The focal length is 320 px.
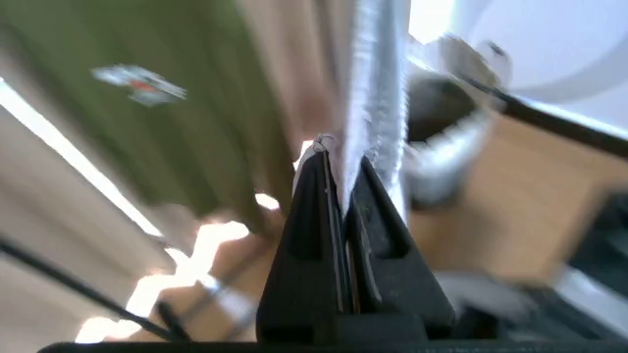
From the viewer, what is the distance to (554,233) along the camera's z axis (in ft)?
3.366

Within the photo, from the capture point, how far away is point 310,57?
40.95 inches

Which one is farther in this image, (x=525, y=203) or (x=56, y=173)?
(x=525, y=203)

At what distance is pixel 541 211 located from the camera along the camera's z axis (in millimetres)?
1081

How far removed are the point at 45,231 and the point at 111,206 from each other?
153 mm

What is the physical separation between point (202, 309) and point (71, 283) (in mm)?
580

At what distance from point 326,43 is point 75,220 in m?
0.886

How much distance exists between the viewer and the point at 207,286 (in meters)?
1.143

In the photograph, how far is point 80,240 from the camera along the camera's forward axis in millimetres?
873

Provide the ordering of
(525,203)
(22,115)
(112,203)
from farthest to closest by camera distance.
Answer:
(525,203)
(112,203)
(22,115)

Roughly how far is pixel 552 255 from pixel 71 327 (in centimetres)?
151.1

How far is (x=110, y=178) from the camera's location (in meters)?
0.804

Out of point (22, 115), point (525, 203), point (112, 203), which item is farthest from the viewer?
point (525, 203)

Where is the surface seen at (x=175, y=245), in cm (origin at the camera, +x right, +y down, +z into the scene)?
(-44.9, 22.8, 106.2)

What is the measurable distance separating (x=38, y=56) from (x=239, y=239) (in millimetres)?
836

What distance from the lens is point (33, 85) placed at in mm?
603

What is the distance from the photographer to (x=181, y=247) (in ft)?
3.557

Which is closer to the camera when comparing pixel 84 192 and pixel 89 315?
pixel 84 192

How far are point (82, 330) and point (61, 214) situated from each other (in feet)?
1.560

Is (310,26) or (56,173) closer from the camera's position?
(56,173)

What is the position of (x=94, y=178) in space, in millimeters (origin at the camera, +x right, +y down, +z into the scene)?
(-527, 4, 778)

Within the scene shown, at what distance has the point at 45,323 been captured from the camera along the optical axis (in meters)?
0.902

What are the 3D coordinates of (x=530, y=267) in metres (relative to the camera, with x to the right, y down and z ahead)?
(0.681, 0.279, 0.978)
